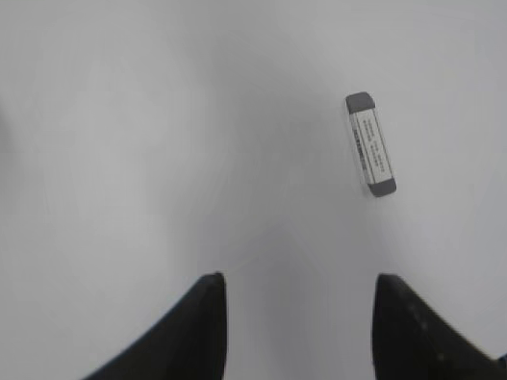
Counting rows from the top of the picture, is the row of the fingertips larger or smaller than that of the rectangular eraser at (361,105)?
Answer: Larger
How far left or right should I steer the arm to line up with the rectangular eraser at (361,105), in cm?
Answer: Right 4.0 cm
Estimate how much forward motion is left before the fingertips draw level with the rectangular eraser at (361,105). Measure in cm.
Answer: 19.1 cm
